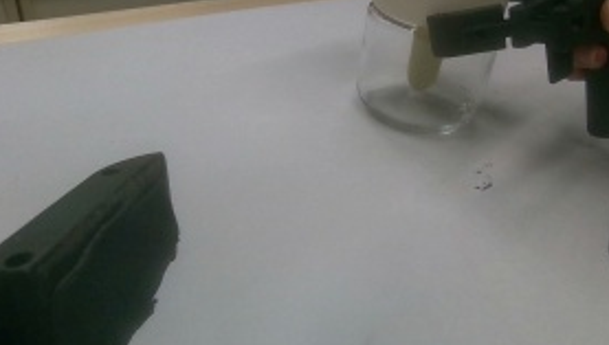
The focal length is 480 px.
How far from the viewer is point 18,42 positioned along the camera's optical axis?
0.362 meters

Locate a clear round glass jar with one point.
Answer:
(425, 75)

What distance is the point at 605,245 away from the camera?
0.227m

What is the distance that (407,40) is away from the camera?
264mm

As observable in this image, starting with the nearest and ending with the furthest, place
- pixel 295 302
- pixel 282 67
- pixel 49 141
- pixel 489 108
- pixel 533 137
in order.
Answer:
pixel 295 302 → pixel 49 141 → pixel 533 137 → pixel 489 108 → pixel 282 67

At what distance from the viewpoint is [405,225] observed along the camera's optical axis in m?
0.229

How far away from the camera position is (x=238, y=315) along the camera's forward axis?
18.3 centimetres

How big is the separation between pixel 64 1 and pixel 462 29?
1.483 meters

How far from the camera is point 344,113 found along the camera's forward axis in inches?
12.36

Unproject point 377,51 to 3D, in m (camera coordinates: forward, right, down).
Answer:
(0.283, 0.044, -0.073)

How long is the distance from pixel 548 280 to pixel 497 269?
0.074 feet

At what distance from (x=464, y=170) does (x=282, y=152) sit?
10.6 cm

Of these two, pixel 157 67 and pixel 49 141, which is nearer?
pixel 49 141

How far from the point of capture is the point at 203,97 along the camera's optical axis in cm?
31.5

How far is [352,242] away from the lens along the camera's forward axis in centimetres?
21.8

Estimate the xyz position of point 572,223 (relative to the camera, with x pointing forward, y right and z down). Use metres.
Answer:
(0.239, 0.140, 0.027)

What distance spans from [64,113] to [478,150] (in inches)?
9.77

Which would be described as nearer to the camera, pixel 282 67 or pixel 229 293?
pixel 229 293
